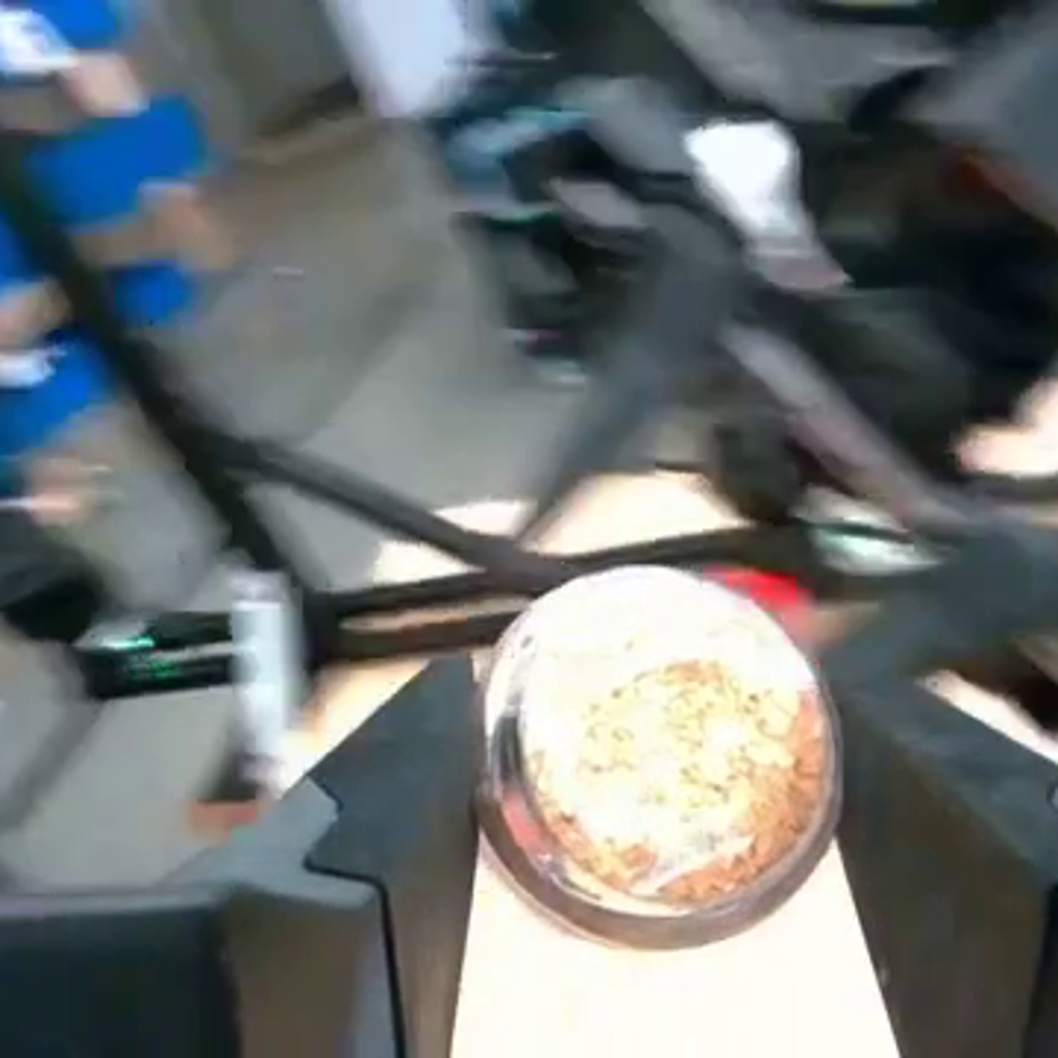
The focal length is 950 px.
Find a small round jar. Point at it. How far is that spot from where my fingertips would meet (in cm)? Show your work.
Where the fingertips would meet: pixel (656, 691), depth ≈ 10.9 cm
Small round jar: pixel (662, 768), depth ≈ 8.1 cm
Ahead = object depth - fingertip depth = 8.1 - 10.9 = -2.8 cm
Right of the fingertips ≈ -0.2 cm
Down from the fingertips ≈ 0.2 cm
Total distance = √(ahead² + right² + down²) = √((-2.8)² + (-0.2)² + 0.2²) = 2.8 cm
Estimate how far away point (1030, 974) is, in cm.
6.5
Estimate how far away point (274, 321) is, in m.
4.444
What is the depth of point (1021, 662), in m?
0.194
